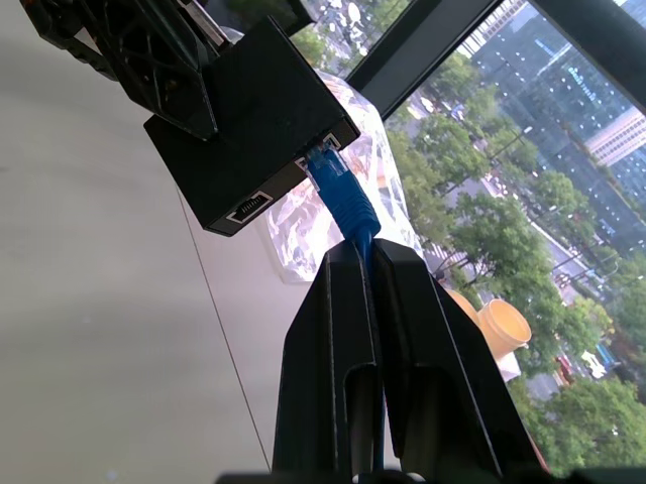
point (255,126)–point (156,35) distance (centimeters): 4.0
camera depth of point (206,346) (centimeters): 30.8
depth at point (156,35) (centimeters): 12.0
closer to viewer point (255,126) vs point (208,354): point (255,126)
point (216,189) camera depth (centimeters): 12.8
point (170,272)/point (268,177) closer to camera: point (268,177)
